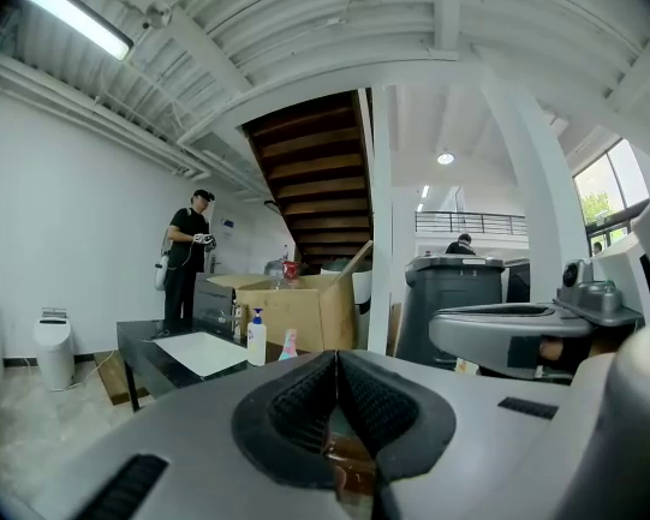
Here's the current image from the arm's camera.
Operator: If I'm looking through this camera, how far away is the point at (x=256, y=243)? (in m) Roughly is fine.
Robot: The point at (x=256, y=243) sits about 3.99 meters away.
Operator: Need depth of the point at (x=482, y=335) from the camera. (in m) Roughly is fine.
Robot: It's about 0.08 meters away.
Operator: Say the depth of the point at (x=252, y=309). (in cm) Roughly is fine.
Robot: Close to 86 centimeters.
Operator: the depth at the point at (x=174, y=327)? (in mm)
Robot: The camera is 805 millimeters from the point at (x=174, y=327).
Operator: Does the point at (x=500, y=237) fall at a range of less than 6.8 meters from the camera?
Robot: yes
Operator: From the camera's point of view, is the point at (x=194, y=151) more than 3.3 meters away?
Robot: no
